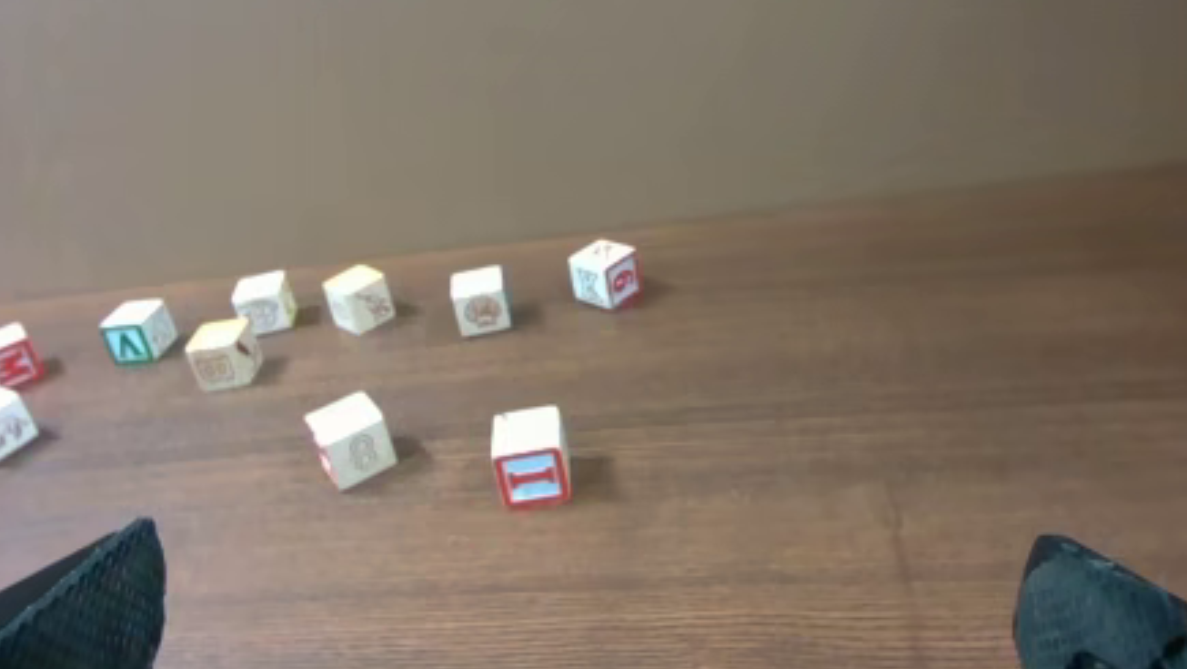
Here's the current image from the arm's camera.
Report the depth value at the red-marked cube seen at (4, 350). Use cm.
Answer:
55.5
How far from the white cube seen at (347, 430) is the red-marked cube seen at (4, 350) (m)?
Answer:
0.298
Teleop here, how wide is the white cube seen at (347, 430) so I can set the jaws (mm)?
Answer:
30
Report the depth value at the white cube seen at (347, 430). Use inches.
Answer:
16.1
